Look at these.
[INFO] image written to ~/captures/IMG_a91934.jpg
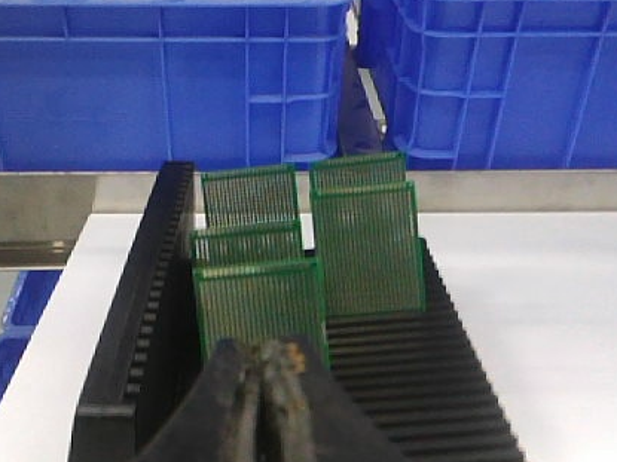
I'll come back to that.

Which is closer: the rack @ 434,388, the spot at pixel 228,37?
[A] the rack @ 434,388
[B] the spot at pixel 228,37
A
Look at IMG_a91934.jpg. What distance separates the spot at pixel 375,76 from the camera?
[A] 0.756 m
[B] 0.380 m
A
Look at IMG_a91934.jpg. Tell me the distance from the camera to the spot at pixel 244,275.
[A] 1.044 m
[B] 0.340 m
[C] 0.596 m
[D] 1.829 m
B
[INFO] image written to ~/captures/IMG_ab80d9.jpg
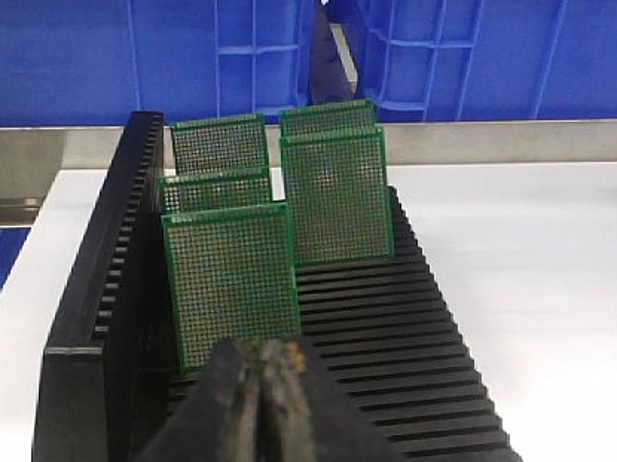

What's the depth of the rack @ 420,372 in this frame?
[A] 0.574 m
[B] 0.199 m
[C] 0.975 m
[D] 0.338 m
D
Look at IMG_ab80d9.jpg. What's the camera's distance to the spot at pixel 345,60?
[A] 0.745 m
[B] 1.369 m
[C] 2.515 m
A
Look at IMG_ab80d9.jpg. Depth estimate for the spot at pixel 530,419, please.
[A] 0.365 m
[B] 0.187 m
A
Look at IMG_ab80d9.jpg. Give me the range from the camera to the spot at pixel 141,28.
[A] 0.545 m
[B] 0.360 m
A
